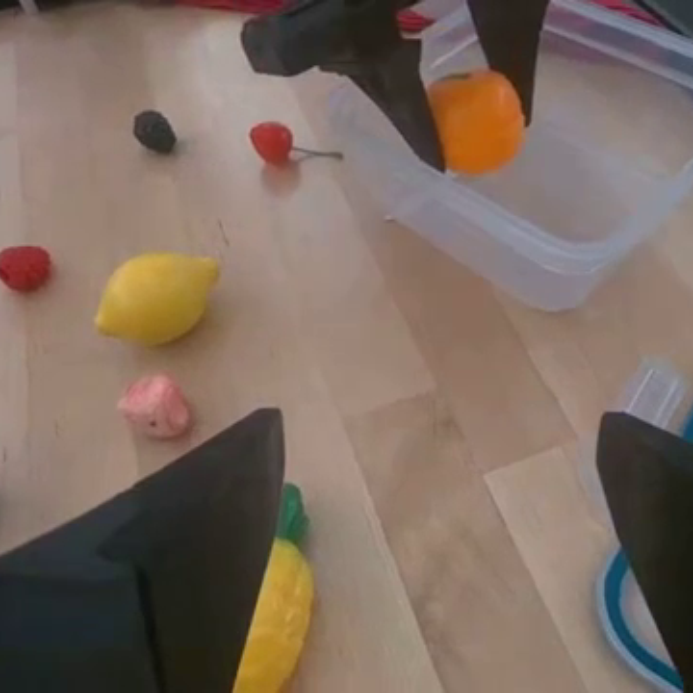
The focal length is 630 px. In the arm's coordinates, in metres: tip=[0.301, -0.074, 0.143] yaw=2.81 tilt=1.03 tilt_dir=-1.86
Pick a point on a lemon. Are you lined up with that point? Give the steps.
Lemon: pixel (156, 297)
Going straight down, the gripper lands at: (450, 650)
Gap right in the picture ≈ -0.128 m
Gap up in the picture ≈ 0.144 m
Picture right, in the arm's axes = (cos(yaw), sin(yaw)) = (cos(2.81), sin(2.81)) = (-0.946, 0.326)
Picture up, in the arm's axes = (-sin(yaw), cos(yaw)) = (-0.326, -0.946)
Move = gap right × picture right + gap up × picture up = -0.128 × (-0.946, 0.326) + 0.144 × (-0.326, -0.946) = (0.074, -0.178) m
Goal = tip + move = (0.301, -0.074) + (0.074, -0.178) = (0.375, -0.252) m
Length of the move = √(0.074² + (-0.178)²) = 0.193 m
Lined up (within 0.02 m)? 0.193 ≥ 0.02, so no
